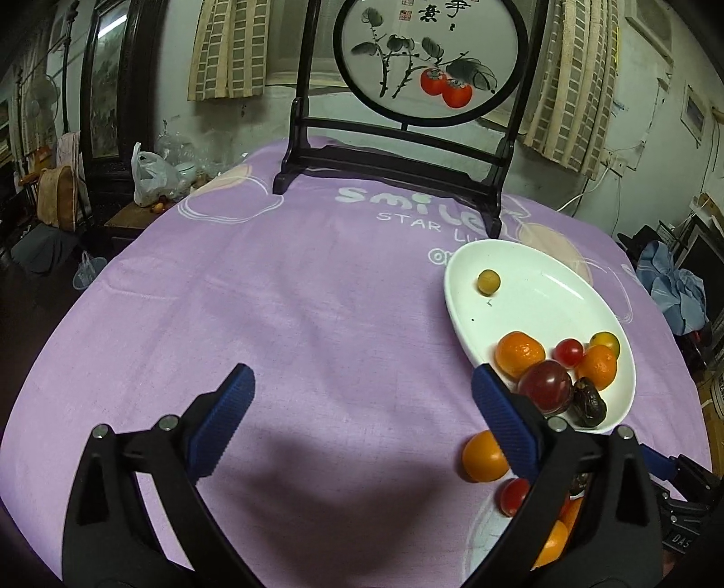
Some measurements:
Q1. How far is pixel (394, 348) from me, looking through this camera (millimetres)? Answer in JSON.
A1. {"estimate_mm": 220}

Q2. depth from camera for pixel (405, 486)
[millimetres] Answer in JSON.
A2. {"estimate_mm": 141}

Q3. How much distance separates the camera from pixel (315, 409) (millimetres)? Answer in JSON.
A3. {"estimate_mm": 172}

Q4. Range to pixel (478, 459) (millimetres)? Answer in JSON.
A4. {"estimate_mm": 136}

Q5. Give the depth of pixel (516, 131) relative to the camera. [millimetres] Answer in JSON.
A5. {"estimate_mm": 340}

Q6. Is pixel (391, 200) less than 240 millimetres out from the lens? Answer in JSON.
A6. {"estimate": false}

Q7. Please verify whether the lens is less than 200 millimetres from pixel (478, 226). Answer in JSON.
A7. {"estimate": false}

